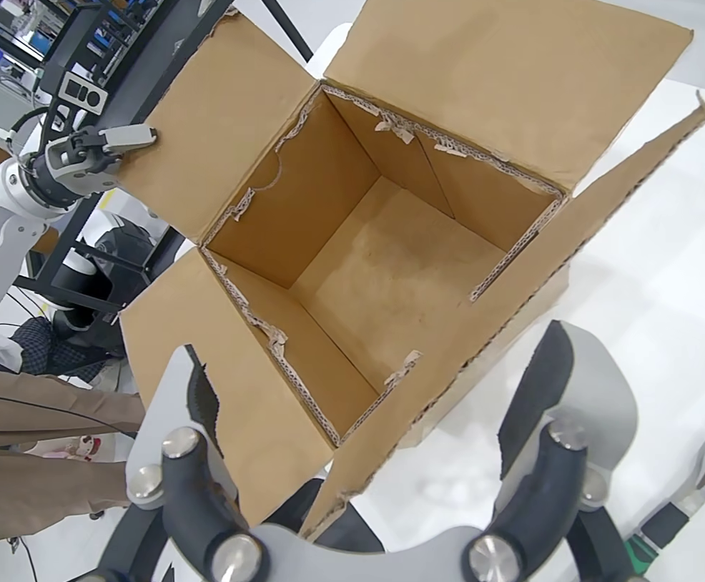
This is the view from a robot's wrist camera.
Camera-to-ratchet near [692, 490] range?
About 23.1cm.
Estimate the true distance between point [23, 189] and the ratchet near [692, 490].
About 71.2cm apart.
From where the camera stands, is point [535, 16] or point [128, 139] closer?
Point [535, 16].
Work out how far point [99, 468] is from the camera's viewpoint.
The depth is 83.6cm.
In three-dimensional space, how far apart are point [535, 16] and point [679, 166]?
approx 21.6cm
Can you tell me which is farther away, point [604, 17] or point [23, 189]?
Point [23, 189], I'd say.
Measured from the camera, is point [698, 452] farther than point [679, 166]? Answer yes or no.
no
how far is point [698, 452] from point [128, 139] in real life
63.6cm or so.
